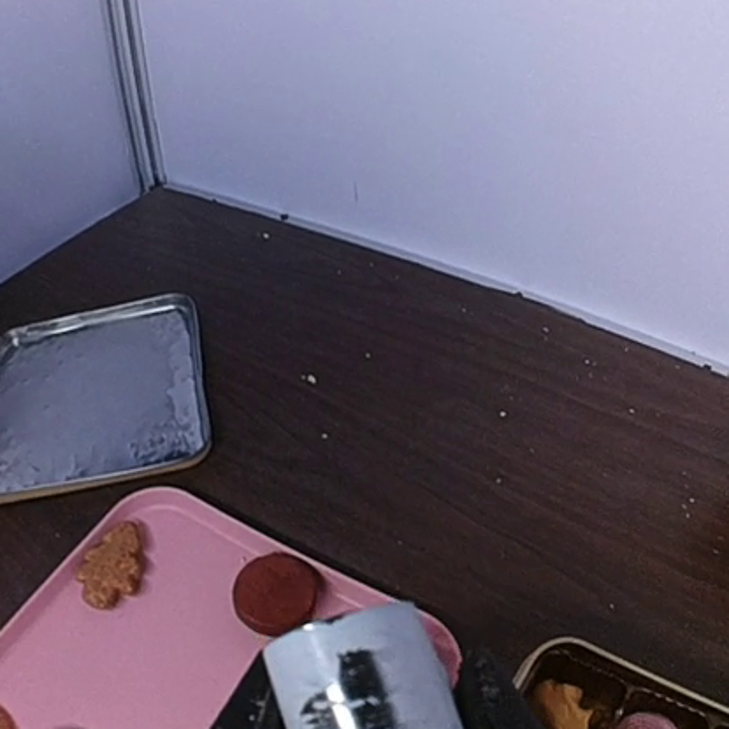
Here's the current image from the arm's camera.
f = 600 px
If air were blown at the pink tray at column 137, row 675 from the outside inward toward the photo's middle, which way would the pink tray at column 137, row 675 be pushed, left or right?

right

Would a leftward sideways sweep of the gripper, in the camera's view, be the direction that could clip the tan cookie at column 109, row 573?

yes

